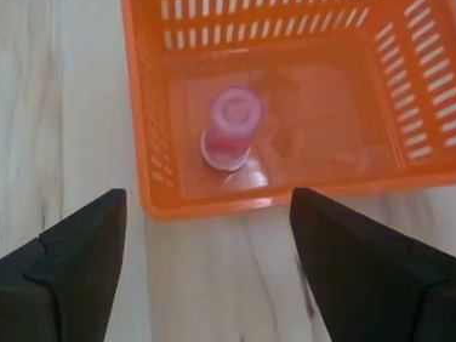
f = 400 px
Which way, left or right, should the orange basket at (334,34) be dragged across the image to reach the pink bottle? left
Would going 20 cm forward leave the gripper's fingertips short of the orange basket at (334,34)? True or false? false
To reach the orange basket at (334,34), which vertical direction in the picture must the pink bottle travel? up
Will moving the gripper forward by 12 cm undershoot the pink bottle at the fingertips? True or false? false
